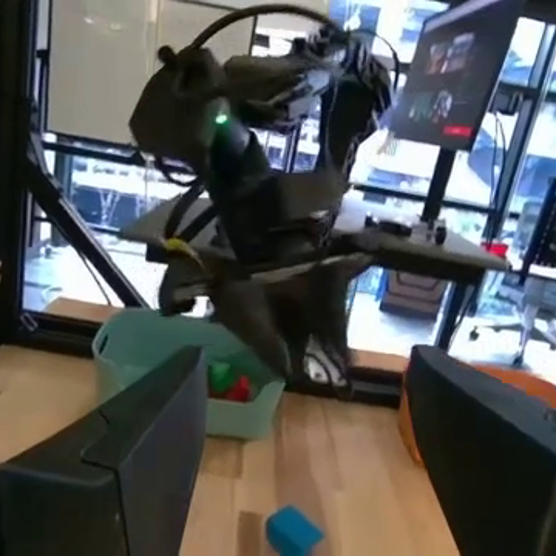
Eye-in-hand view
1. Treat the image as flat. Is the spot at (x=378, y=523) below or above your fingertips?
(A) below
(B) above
(A)
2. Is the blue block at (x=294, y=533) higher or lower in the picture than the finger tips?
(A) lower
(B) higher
(A)
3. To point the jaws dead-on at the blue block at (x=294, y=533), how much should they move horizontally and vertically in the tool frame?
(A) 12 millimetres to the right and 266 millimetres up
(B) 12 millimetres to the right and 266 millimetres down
(B)
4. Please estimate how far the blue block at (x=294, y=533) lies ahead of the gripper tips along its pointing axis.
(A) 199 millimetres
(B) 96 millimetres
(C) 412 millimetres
(A)
